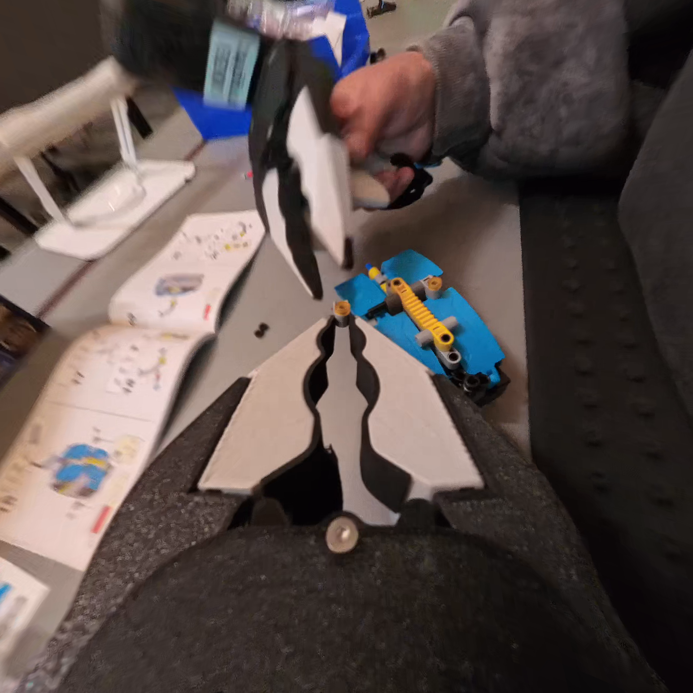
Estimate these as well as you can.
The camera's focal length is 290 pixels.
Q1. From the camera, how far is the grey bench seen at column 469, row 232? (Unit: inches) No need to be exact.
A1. The grey bench seen at column 469, row 232 sits about 11 inches away.

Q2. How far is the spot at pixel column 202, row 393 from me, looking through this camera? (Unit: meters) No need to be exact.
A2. About 0.24 meters from the camera.

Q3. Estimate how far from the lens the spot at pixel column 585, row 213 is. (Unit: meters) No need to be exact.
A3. Roughly 0.24 meters from the viewpoint.

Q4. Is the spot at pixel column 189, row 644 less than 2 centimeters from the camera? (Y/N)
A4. N

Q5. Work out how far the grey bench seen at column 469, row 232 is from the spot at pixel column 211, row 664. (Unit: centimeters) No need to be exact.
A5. That's roughly 32 centimeters.

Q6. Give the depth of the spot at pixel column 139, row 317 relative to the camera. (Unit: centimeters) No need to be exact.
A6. About 29 centimeters.

